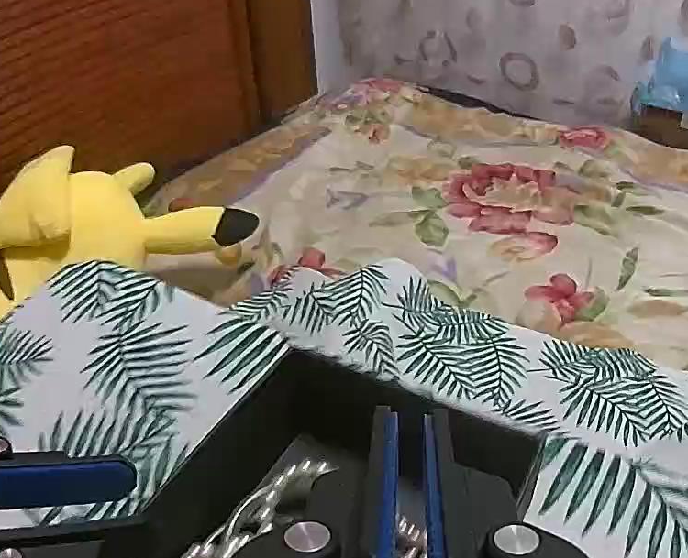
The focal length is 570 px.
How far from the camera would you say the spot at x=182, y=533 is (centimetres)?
21.9
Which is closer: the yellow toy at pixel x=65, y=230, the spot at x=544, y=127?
yellow toy at pixel x=65, y=230
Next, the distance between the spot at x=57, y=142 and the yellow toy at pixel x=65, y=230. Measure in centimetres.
38.7
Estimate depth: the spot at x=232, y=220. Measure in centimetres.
79.1
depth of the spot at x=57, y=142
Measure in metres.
0.947
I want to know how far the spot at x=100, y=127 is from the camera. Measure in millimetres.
1023
